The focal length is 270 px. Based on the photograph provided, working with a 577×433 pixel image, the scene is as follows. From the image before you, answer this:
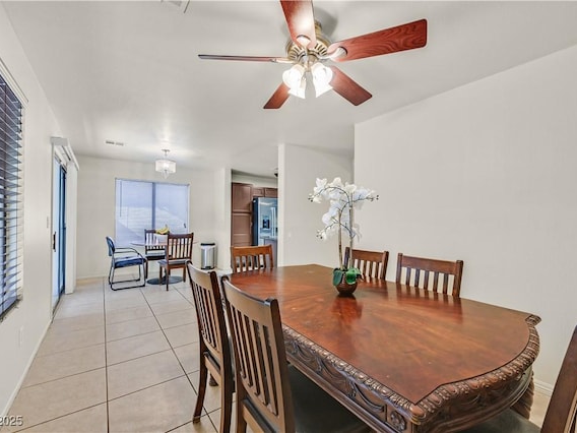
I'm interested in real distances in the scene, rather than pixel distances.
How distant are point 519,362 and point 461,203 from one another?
1.81m

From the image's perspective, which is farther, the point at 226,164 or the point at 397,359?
the point at 226,164

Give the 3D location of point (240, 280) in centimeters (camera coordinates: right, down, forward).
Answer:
(-34, 46, 192)

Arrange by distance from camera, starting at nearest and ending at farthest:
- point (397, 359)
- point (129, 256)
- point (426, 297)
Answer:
point (397, 359) < point (426, 297) < point (129, 256)

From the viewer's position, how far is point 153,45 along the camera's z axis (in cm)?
184

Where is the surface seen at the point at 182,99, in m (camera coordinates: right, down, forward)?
(-1.05, -1.16, 2.65)

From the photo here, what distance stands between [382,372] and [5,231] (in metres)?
2.22

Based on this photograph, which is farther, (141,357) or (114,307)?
(114,307)

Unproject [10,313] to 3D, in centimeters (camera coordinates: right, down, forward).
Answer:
(-173, 61, 168)

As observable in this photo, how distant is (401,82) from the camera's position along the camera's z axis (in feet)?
7.59

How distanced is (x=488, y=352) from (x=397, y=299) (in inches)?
23.0

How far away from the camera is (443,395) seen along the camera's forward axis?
2.15ft

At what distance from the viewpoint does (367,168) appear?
3182 millimetres

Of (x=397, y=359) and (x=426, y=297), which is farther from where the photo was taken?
(x=426, y=297)

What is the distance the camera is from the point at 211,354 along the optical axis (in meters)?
1.55

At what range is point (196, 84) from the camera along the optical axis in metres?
2.37

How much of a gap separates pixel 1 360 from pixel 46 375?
63 centimetres

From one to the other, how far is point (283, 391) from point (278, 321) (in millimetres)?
257

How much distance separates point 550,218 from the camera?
6.18 feet

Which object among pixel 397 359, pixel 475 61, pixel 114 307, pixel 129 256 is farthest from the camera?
pixel 129 256

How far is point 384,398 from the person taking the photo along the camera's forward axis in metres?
0.68

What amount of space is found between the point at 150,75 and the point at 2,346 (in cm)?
209

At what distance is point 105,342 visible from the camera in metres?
2.59
